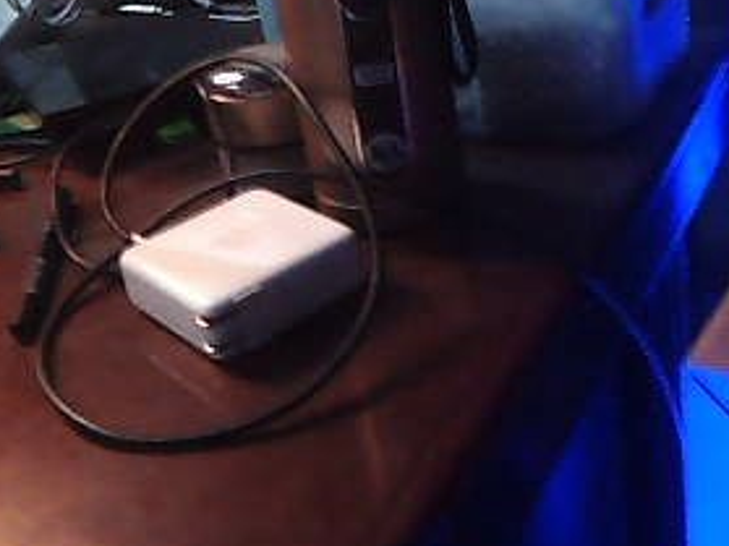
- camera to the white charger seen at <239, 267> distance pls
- 484 millimetres
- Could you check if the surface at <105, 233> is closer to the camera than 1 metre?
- Yes
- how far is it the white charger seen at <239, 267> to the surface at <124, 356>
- 60 millimetres
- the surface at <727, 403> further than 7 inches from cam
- Yes
